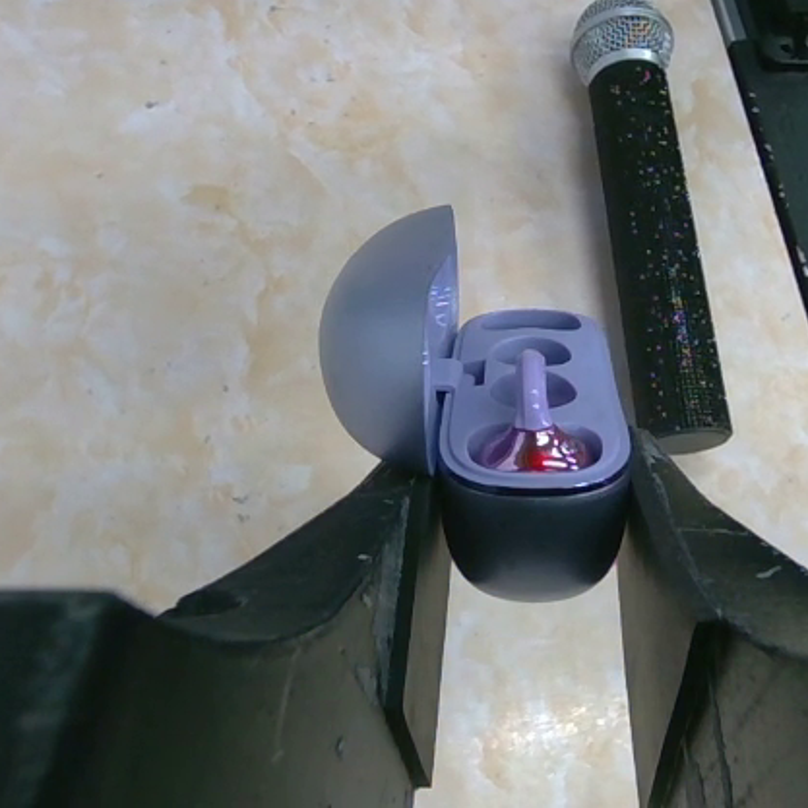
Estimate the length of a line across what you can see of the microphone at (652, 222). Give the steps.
True size ≈ 3.8 cm
Opposite edges: (608, 229), (693, 217)
Size in the image = √((693 - 608)² + (229 - 217)²) = 86 px
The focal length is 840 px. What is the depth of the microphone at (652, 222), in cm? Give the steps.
Depth = focal length × true size / size in the image = 840 × 3.8 / 86 = 37.1 cm
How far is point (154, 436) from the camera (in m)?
0.324
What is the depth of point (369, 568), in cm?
8.5
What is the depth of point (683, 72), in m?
0.462
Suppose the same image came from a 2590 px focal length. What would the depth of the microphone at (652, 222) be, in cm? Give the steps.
Depth = focal length × true size / size in the image = 2590 × 3.8 / 86 = 114.4 cm
